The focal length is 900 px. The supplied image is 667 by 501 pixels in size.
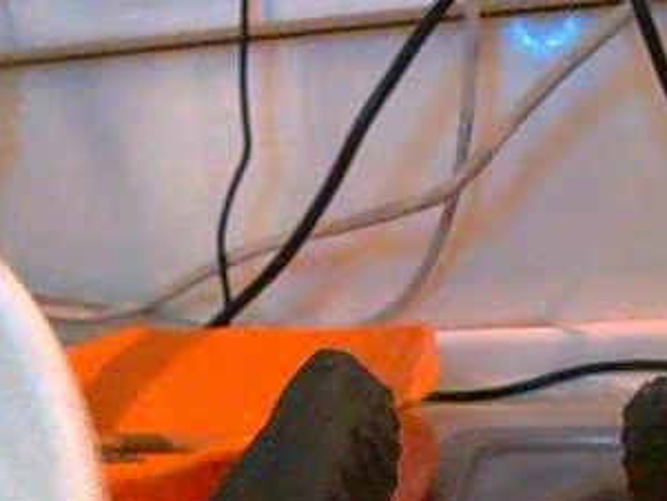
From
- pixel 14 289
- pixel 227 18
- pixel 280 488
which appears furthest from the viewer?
pixel 227 18

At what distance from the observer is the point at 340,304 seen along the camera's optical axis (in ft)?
1.632

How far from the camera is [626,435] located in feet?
0.328

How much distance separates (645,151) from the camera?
0.435 meters

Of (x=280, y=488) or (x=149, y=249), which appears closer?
(x=280, y=488)

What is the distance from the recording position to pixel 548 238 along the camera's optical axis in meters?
0.459

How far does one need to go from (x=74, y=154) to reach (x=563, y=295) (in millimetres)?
292

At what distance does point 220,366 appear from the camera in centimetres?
40.8

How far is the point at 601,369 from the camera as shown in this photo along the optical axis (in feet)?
1.467

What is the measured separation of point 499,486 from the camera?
14.18 inches

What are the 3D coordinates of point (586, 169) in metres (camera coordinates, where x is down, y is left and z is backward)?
(-0.041, -0.130, -0.446)

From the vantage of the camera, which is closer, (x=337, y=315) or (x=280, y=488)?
(x=280, y=488)

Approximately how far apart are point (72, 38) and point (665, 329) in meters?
0.355

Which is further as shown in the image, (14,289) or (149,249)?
(149,249)

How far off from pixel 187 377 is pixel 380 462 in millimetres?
330

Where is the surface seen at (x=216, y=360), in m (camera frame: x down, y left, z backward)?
(0.051, 0.052, -0.410)

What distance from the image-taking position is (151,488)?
0.801ft

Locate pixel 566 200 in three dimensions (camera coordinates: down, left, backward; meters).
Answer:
(-0.026, -0.121, -0.452)

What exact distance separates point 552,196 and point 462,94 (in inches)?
2.81

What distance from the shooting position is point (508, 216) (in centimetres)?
46.2

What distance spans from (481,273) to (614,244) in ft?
0.237

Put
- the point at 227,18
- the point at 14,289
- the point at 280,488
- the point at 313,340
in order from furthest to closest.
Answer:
the point at 227,18
the point at 313,340
the point at 14,289
the point at 280,488
